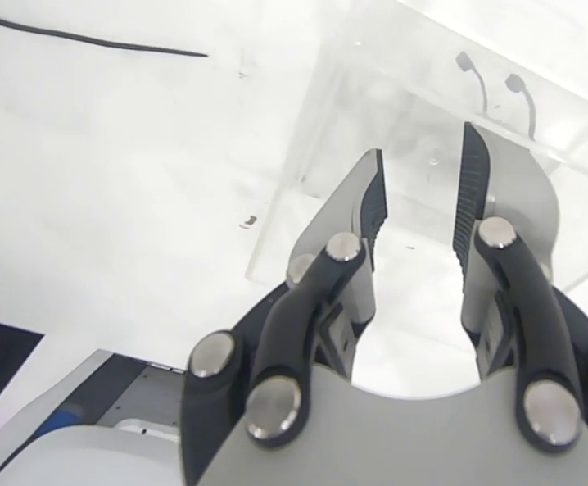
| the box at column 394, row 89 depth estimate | 112 mm |
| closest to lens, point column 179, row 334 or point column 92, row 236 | Point column 92, row 236 |
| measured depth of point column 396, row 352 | 258 mm |
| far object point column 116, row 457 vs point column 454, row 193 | Point column 116, row 457 |
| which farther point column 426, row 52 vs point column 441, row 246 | Point column 441, row 246 |
